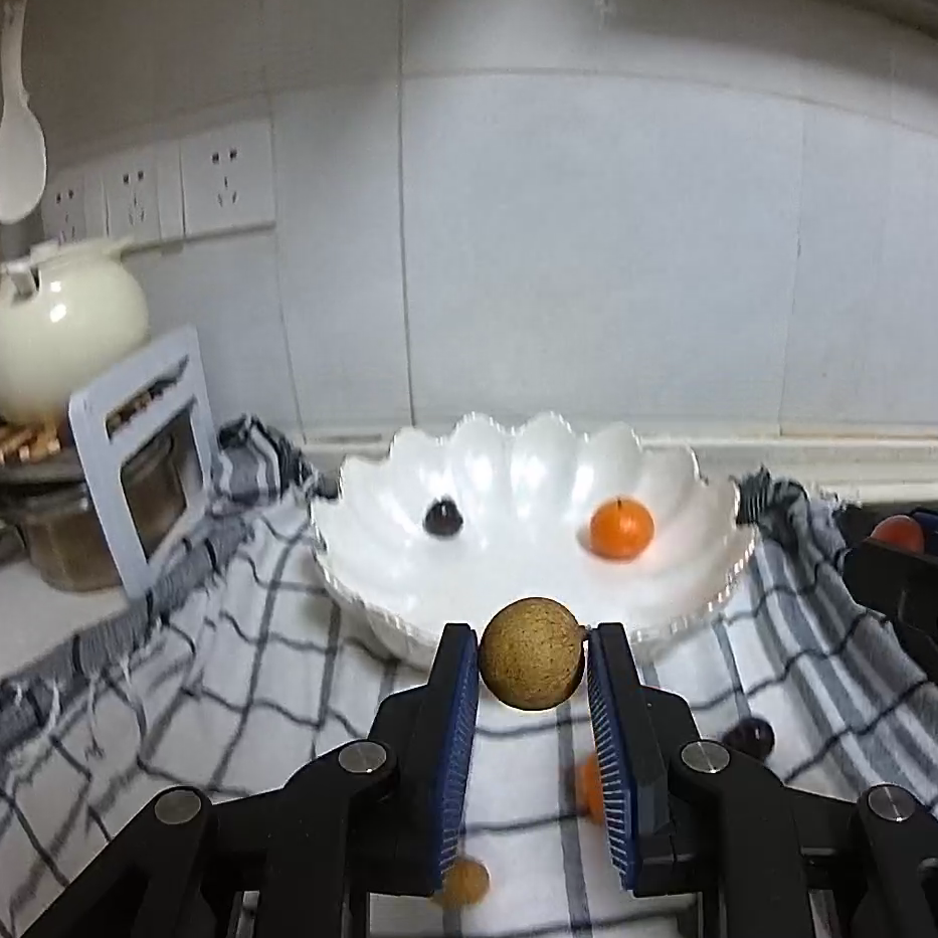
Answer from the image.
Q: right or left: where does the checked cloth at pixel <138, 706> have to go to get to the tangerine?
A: right
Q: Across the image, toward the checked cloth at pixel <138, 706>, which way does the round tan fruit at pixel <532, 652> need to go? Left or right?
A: left
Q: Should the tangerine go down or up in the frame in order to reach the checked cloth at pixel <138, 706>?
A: down
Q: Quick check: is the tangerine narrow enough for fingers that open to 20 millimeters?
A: No
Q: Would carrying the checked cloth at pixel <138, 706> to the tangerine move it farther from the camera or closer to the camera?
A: farther
